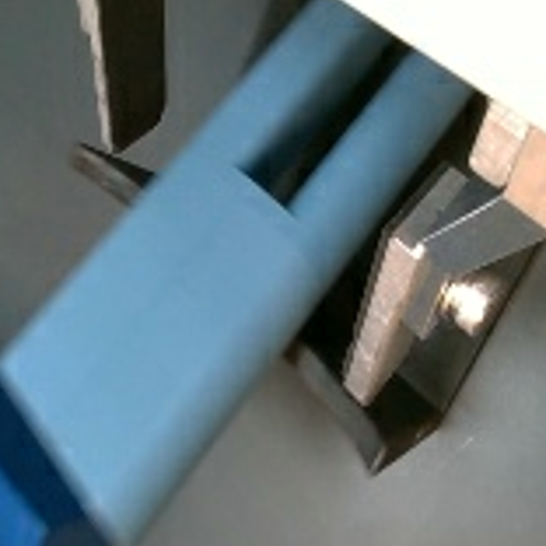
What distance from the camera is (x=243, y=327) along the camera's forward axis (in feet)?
0.45

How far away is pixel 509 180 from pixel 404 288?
0.03m

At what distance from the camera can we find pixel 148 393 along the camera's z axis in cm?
13.0

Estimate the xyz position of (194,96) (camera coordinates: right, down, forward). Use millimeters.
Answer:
(-36, -59, 250)

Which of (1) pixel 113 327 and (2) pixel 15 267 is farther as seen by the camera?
(2) pixel 15 267

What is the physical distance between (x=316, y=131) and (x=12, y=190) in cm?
20.4

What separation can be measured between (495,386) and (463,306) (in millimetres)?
81

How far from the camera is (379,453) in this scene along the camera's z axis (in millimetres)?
129

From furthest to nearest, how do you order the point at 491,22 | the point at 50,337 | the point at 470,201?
the point at 50,337 > the point at 470,201 > the point at 491,22

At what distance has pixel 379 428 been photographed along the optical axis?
0.14m

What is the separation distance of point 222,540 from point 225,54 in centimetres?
15.8

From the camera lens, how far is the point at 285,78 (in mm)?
172

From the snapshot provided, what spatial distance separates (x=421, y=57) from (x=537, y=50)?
0.360ft

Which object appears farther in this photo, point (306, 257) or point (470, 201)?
point (306, 257)

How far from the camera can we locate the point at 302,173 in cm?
21.6

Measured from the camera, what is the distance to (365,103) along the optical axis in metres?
0.21

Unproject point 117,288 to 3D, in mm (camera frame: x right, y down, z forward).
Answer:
(-42, 3, 143)

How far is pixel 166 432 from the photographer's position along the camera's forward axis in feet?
0.42

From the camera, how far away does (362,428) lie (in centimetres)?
13.6

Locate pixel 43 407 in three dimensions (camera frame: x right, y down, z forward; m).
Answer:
(-0.057, 0.025, 0.130)

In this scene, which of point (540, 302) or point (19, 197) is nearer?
point (540, 302)

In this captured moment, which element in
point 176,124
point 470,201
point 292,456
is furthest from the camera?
point 176,124

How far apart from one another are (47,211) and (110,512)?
7.89 inches
